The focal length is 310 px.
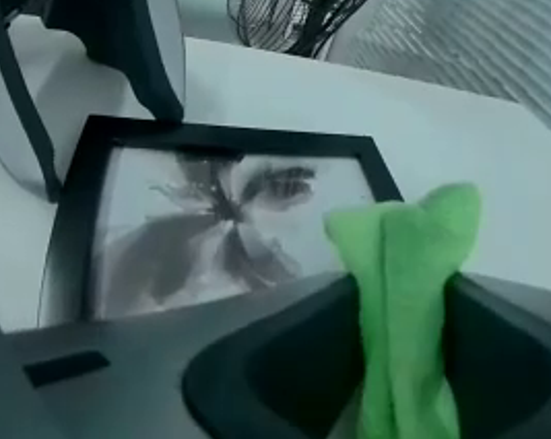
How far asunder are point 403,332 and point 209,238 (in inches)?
3.12

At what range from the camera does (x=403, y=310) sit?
0.298 ft

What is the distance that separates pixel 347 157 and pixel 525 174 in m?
0.194

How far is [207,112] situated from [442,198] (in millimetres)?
143

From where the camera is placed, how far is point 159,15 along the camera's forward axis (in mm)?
135

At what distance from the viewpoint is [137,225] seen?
0.422 ft

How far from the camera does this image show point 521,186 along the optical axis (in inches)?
8.32

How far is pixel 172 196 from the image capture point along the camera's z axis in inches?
5.46

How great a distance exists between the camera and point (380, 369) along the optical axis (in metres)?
0.095

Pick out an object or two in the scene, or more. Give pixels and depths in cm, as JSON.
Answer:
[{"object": "green cloth", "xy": [403, 398], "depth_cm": 9.0}]

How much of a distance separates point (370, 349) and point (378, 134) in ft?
0.515

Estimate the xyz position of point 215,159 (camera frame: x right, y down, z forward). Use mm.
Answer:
(-29, -27, 154)

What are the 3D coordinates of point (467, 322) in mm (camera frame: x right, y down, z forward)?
(51, 33, 80)

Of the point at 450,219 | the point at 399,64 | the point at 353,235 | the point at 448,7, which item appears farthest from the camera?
the point at 399,64

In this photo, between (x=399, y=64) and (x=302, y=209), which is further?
(x=399, y=64)

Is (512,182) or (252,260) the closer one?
(252,260)

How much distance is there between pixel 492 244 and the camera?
167mm

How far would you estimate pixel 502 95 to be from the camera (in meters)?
0.414
